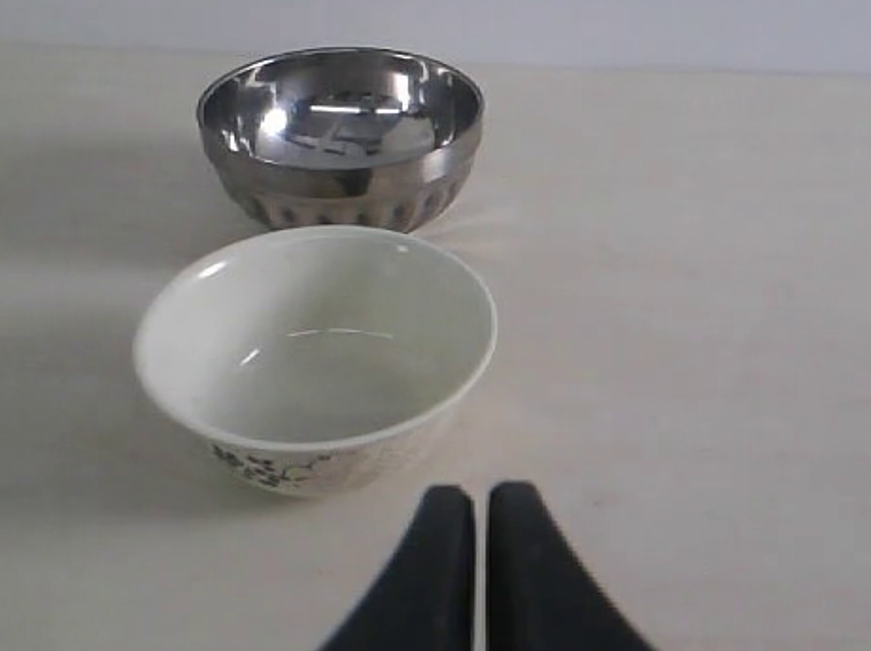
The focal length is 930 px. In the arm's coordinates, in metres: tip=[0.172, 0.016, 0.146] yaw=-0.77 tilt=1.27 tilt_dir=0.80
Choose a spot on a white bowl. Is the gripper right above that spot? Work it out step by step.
White bowl: pixel (312, 348)
Going straight down, the gripper lands: below the image
Gap right in the image ≈ -0.067 m
Gap up in the image ≈ 0.224 m
Image right, in the arm's axes = (cos(yaw), sin(yaw)) = (cos(-0.77), sin(-0.77)) = (0.718, -0.696)
Image up, in the arm's axes = (-sin(yaw), cos(yaw)) = (0.696, 0.718)
Move = gap right × image right + gap up × image up = -0.067 × (0.718, -0.696) + 0.224 × (0.696, 0.718) = (0.108, 0.207) m
New position = tip + move = (0.172, 0.016) + (0.108, 0.207) = (0.280, 0.223) m
Length of the move = √(0.108² + 0.207²) = 0.233 m
Lined up (within 0.02 m)? 0.233 ≥ 0.02, so no
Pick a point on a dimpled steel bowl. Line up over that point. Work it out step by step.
Dimpled steel bowl: pixel (359, 136)
Going straight down, the gripper lands: below the image
Gap right in the image ≈ -0.060 m
Gap up in the image ≈ 0.365 m
Image right, in the arm's axes = (cos(yaw), sin(yaw)) = (cos(-0.77), sin(-0.77)) = (0.718, -0.696)
Image up, in the arm's axes = (-sin(yaw), cos(yaw)) = (0.696, 0.718)
Move = gap right × image right + gap up × image up = -0.060 × (0.718, -0.696) + 0.365 × (0.696, 0.718) = (0.211, 0.304) m
New position = tip + move = (0.172, 0.016) + (0.211, 0.304) = (0.383, 0.320) m
Length of the move = √(0.211² + 0.304²) = 0.370 m
Lined up already (within 0.02 m)? 0.370 ≥ 0.02, so no
